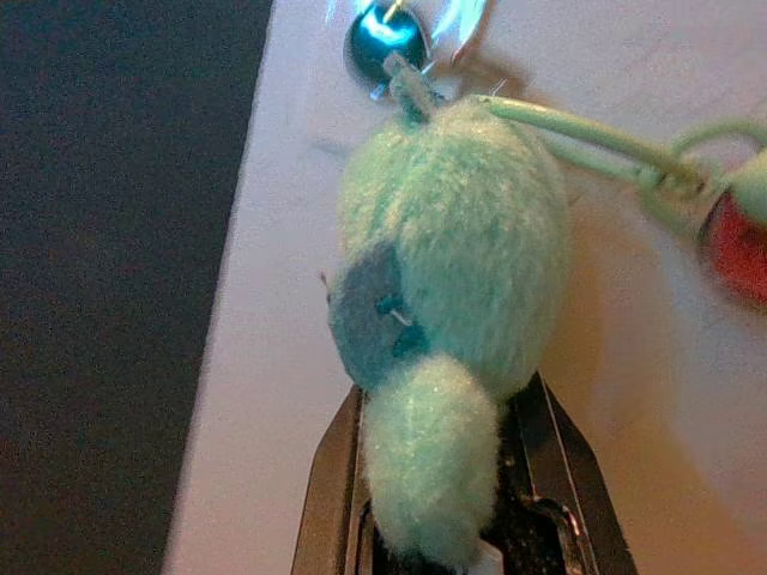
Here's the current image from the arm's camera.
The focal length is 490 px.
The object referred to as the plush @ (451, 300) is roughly 6.6 cm long.
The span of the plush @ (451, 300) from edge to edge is 3.5 cm.
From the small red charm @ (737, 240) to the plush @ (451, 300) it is 5.0 cm.
